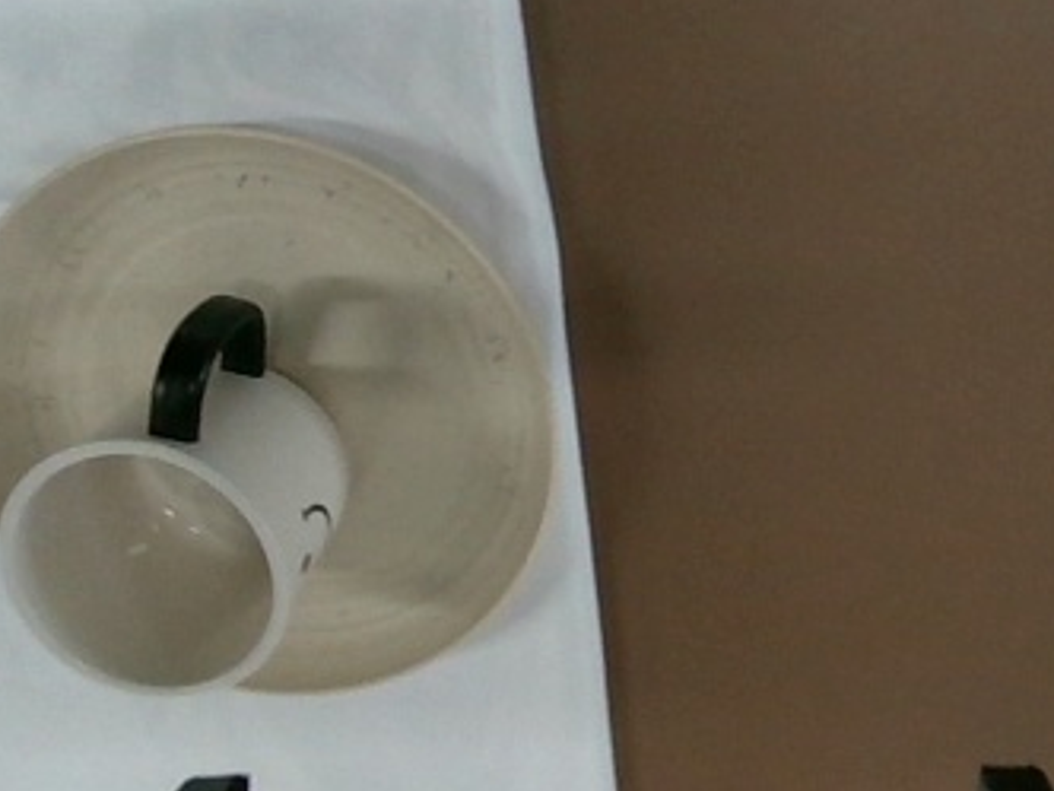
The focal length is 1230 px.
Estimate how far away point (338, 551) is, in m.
0.48
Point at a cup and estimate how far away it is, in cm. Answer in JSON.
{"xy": [160, 547], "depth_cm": 46.2}
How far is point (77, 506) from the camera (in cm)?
42.4
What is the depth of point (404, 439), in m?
0.47
